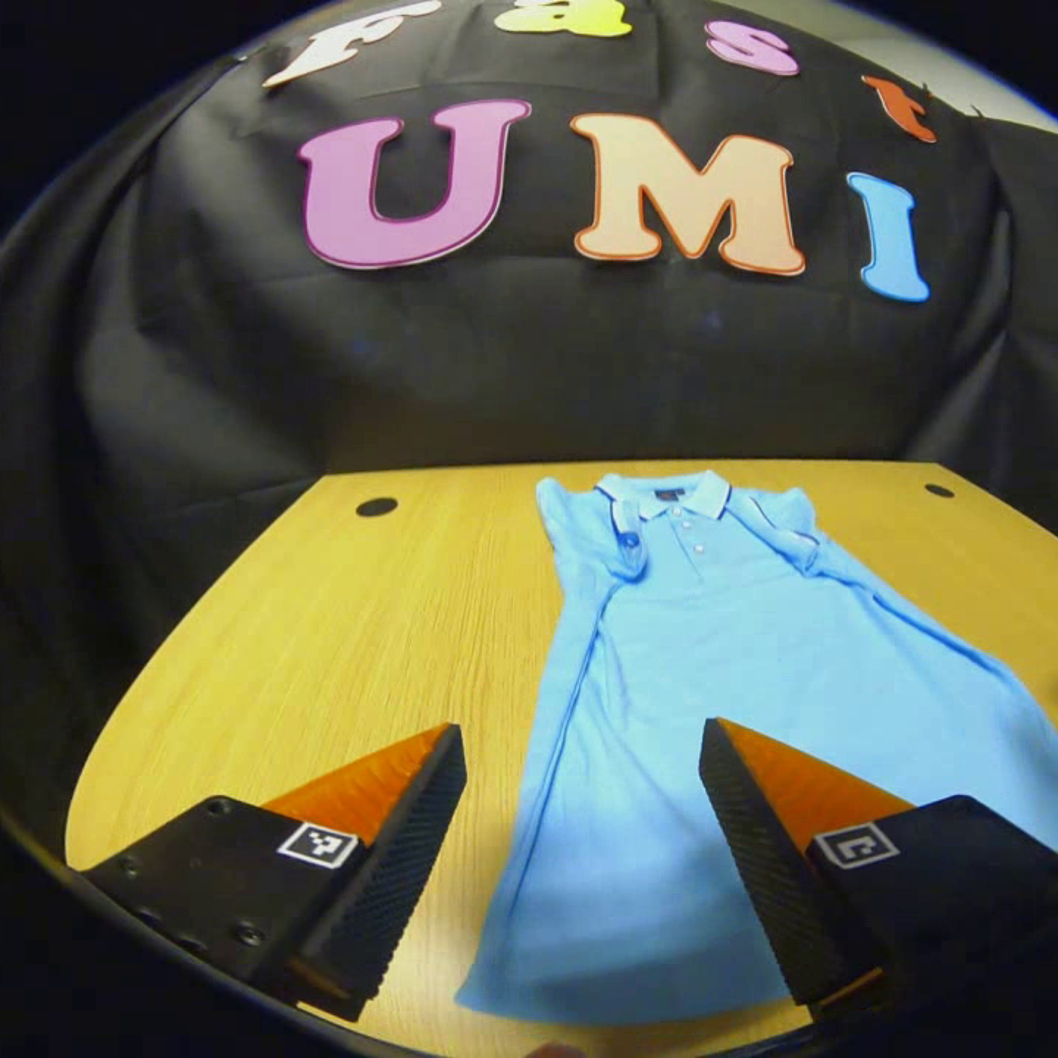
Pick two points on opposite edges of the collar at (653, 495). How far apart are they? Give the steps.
True size: about 14.1 cm
Edge pixels: (607, 496), (729, 494)
Apparent size = sqrt((729 - 607)^2 + (496 - 494)^2) = 122 px
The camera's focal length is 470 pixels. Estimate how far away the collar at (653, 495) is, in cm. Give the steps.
Distance from the camera = focal length * true size / apparent size = 470 * 14.1 / 122 = 54.3 cm
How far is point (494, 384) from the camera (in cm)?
56.2
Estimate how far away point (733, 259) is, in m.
0.500
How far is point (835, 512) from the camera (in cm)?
50.6
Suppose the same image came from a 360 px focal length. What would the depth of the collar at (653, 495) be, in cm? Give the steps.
Distance from the camera = focal length * true size / apparent size = 360 * 14.1 / 122 = 41.6 cm
